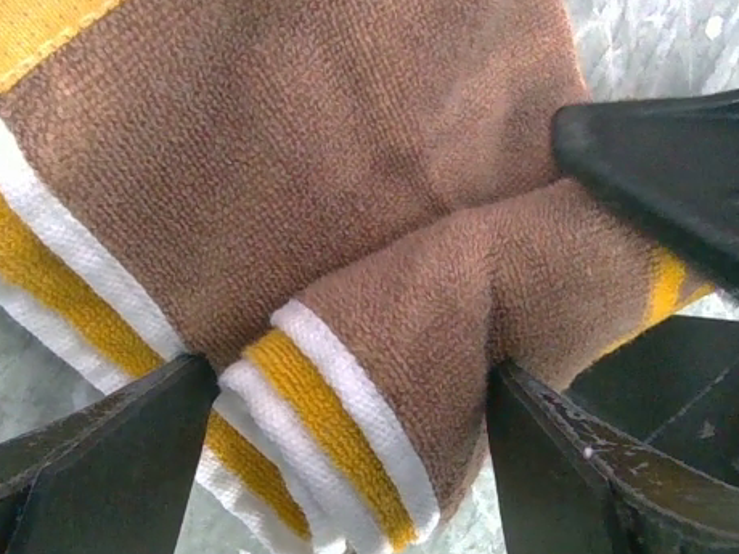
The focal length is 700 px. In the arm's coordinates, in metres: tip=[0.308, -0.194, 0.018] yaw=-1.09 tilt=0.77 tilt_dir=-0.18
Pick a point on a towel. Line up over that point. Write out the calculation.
Towel: at (190, 108)
Where the gripper would land: (337, 371)
Offset right in the picture: about -0.029 m
Offset up in the picture: about 0.056 m
Picture right, in the arm's axes = (cos(yaw), sin(yaw)) = (cos(-1.09), sin(-1.09)) = (0.462, -0.887)
Picture up, in the arm's axes = (-sin(yaw), cos(yaw)) = (0.887, 0.462)
Move = offset right * picture right + offset up * picture up = -0.029 * (0.462, -0.887) + 0.056 * (0.887, 0.462) = (0.036, 0.052) m
Target = tip + move = (0.308, -0.194) + (0.036, 0.052) = (0.344, -0.142) m
Length of the move = sqrt(0.036^2 + 0.052^2) = 0.063 m
Already lined up (within 0.02 m)? 0.063 >= 0.02, so no
